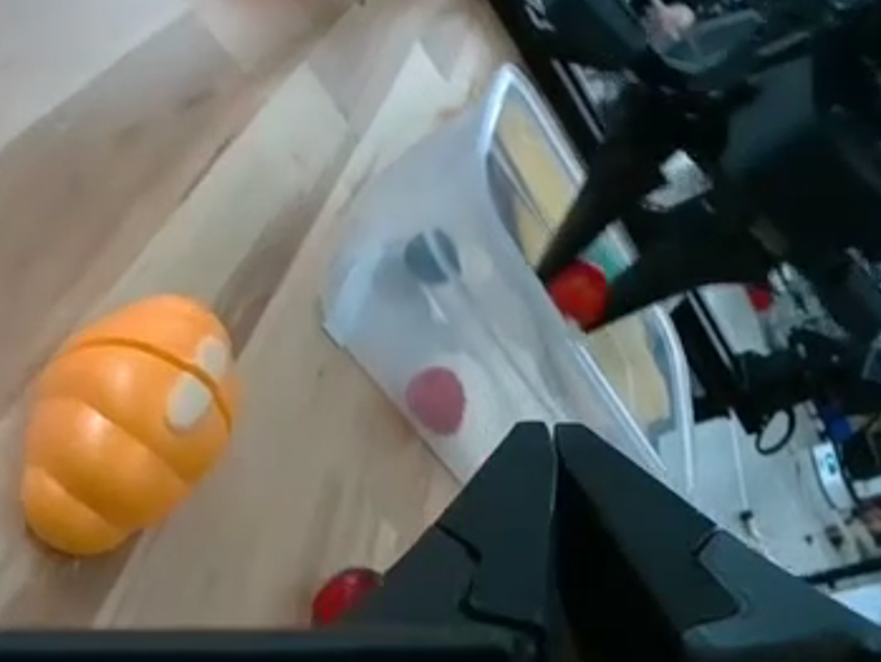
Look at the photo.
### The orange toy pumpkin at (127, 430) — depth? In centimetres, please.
18

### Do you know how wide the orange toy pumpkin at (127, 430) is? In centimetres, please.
4

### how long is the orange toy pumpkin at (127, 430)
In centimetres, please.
6

